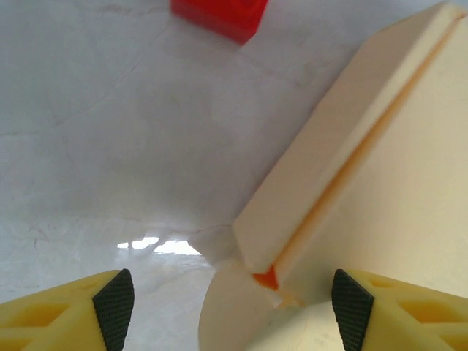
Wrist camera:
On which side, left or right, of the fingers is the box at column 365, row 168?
Right.
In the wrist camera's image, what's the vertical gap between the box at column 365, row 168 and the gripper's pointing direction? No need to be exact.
Up 3 centimetres.
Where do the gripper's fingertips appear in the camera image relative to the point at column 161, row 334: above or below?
Above.
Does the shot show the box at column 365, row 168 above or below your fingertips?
Above.
